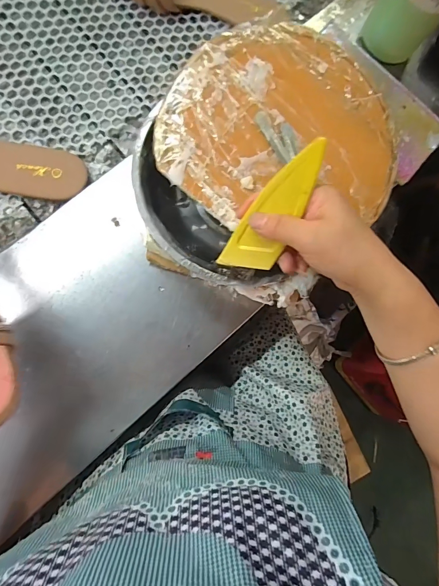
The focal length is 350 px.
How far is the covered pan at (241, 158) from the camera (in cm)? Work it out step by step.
Edge pixels: (263, 18), (263, 283)
True size ≈ 29.1 cm
Size in the image = 283 − 18 = 265 px
Depth = focal length × true size / size in the image = 350 × 29.1 / 265 = 38.4 cm
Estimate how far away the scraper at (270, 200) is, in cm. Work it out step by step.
Edge pixels: (320, 137), (243, 268)
True size ≈ 13.0 cm
Size in the image = √((320 − 243)² + (268 − 137)²) = 152 px
Depth = focal length × true size / size in the image = 350 × 13.0 / 152 = 29.9 cm
